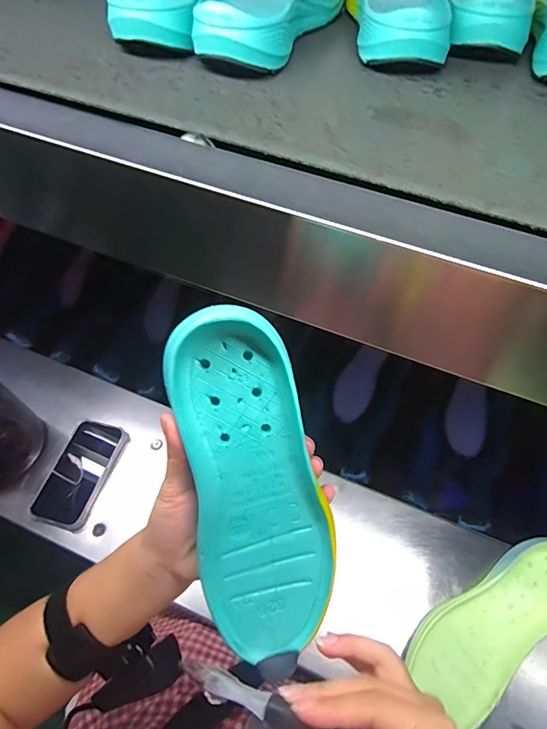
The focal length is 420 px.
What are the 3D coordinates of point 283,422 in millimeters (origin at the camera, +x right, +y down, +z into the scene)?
(7, 37, 254)

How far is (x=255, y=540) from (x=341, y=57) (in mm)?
415

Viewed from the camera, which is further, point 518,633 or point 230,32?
point 518,633

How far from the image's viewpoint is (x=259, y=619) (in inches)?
10.44

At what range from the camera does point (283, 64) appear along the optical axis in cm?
37.8

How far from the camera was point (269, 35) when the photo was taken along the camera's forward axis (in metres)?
0.35

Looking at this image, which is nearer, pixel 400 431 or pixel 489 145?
pixel 489 145

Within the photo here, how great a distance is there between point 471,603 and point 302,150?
51.6cm

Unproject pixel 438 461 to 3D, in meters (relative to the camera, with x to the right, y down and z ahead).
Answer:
(0.276, 0.165, 0.667)

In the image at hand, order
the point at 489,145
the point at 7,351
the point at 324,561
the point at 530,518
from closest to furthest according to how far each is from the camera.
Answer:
the point at 324,561
the point at 489,145
the point at 530,518
the point at 7,351

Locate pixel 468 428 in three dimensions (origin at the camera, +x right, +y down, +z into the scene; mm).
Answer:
(319, 107, 654)

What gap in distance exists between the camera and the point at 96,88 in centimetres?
36.5

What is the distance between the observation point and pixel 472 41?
14.42 inches

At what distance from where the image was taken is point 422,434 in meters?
0.68

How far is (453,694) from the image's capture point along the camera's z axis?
1.348ft

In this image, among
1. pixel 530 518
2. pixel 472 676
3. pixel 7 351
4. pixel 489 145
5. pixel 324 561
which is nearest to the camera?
pixel 324 561

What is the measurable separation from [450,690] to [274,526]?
35.1 cm

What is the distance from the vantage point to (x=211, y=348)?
248 millimetres

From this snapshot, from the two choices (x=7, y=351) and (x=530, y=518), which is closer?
(x=530, y=518)

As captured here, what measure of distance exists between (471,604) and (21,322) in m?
0.91

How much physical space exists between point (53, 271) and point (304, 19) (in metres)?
0.69

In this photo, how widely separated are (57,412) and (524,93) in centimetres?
68.7

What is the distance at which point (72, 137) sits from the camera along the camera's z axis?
0.31 m
